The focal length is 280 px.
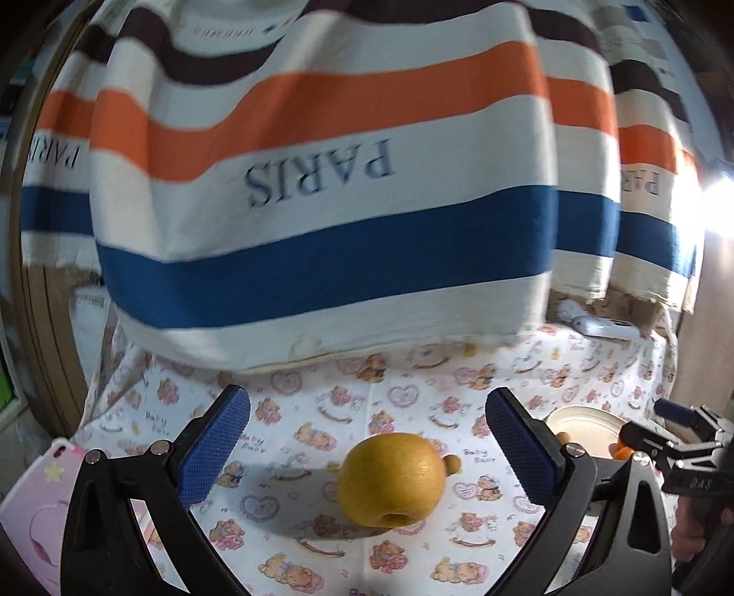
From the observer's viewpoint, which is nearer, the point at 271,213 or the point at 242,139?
the point at 242,139

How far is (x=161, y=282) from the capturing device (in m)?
0.192

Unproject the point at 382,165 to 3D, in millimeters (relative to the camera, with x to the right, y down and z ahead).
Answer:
(13, -113, 205)

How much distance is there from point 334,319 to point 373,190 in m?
0.107

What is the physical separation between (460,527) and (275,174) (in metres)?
0.344

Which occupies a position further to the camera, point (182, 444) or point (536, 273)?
point (536, 273)

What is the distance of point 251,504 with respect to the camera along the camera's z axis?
0.632 feet

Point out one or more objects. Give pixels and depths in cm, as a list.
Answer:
- grapefruit (392, 479): 16.7 cm

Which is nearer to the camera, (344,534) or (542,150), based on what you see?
(542,150)

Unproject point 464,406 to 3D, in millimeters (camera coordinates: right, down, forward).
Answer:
(120, 122, 312)

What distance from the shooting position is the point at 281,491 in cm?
21.5

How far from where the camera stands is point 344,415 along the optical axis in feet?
1.001

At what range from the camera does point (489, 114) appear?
0.547 feet

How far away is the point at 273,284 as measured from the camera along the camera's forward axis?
8.61 inches

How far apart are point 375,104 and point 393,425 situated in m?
0.332

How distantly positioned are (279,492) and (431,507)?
140 millimetres

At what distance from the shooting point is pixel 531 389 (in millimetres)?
314

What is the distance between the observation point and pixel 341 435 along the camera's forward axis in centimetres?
29.9
